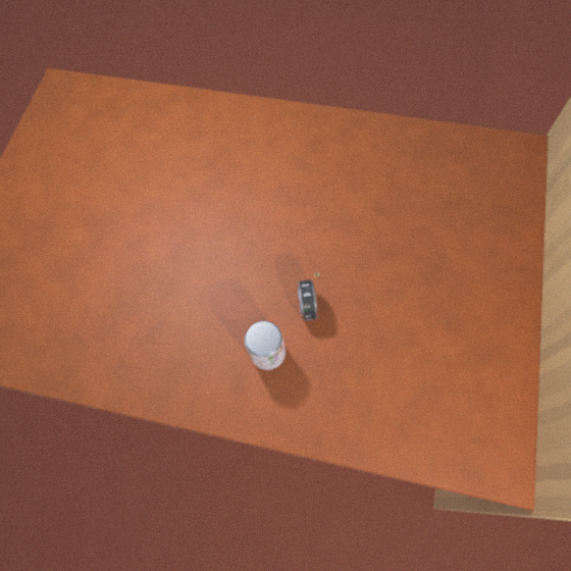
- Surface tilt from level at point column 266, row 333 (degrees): 0
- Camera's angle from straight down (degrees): 23
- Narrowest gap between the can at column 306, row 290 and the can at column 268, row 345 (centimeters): 5.8
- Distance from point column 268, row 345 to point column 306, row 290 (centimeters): 14.5
